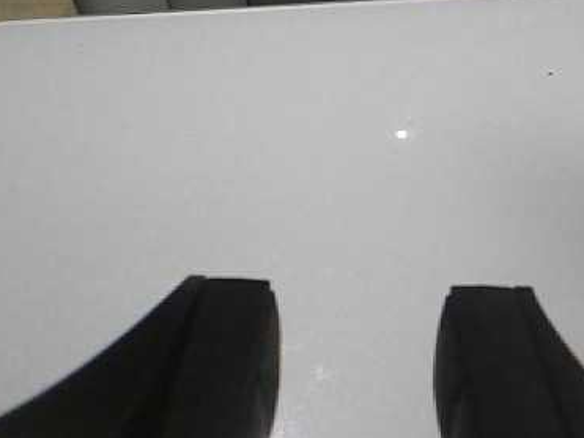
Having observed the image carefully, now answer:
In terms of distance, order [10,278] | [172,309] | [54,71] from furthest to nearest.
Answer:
[54,71] → [10,278] → [172,309]

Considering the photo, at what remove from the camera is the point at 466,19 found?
83.2 cm

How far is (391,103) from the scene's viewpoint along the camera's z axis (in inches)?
28.68

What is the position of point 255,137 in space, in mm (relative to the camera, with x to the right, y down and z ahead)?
(-33, -74, 703)

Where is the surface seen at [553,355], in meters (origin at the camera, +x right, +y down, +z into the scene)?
(0.033, 0.017, 0.097)

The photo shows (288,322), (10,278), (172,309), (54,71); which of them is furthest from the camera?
(54,71)

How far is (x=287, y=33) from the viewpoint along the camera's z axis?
84.0 centimetres

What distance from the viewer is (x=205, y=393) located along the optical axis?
9.1cm

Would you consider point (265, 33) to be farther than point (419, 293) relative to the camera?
Yes

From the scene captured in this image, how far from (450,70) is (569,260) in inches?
10.72

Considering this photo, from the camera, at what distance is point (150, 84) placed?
0.782 m

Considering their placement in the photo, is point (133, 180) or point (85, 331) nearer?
point (85, 331)

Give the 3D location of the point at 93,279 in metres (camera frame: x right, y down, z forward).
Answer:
(-0.145, 0.044, 0.591)

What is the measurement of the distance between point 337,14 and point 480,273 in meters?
0.414

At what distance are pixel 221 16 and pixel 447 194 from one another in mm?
387

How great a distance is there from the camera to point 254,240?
60.7cm

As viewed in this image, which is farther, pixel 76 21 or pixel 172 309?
pixel 76 21

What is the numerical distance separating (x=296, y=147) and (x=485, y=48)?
251 mm

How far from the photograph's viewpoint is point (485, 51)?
0.784 meters

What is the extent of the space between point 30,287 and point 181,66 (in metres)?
0.305

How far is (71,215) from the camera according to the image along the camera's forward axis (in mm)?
646

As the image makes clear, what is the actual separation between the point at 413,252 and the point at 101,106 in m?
0.354

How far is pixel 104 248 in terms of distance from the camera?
615 mm
